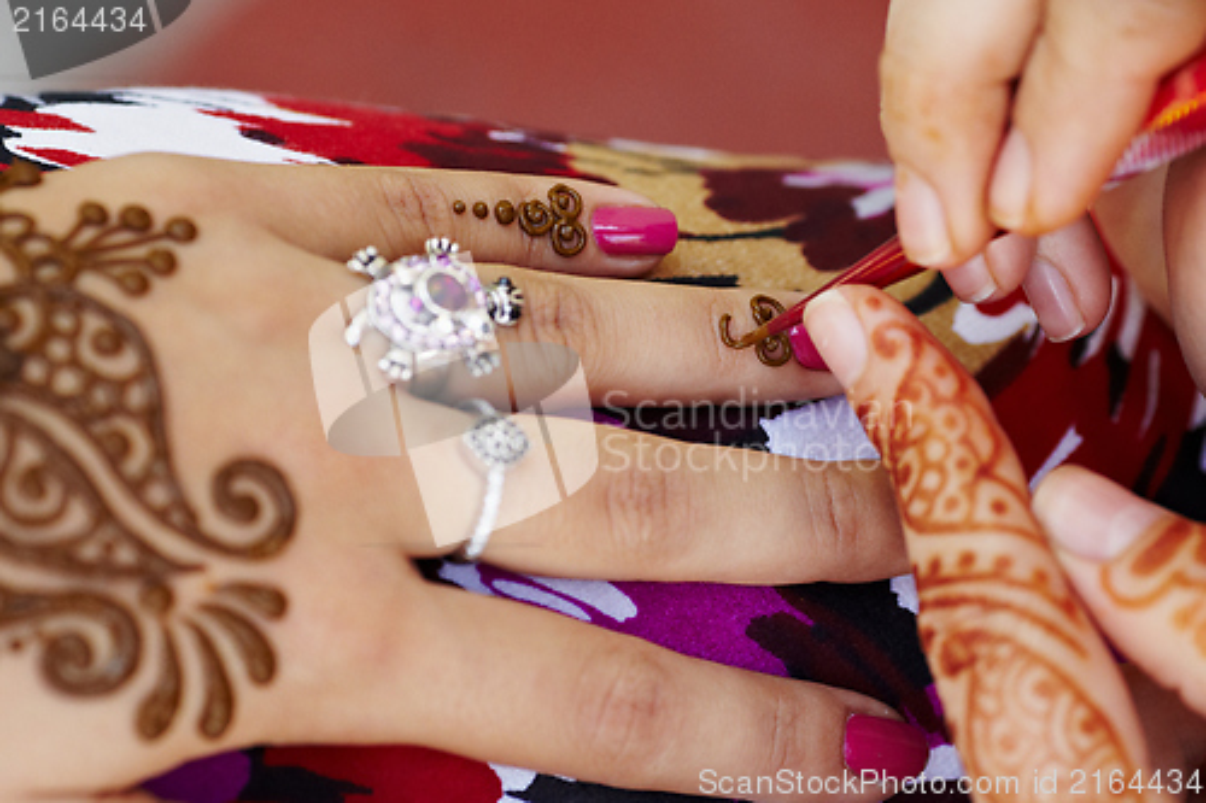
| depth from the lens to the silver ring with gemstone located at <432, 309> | 18.1 centimetres |
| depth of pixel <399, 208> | 20.1 centimetres |
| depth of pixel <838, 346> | 17.7 centimetres |
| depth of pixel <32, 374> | 15.4 centimetres |
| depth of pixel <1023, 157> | 15.7 centimetres |
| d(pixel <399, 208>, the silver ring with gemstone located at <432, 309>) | 2.8 centimetres |
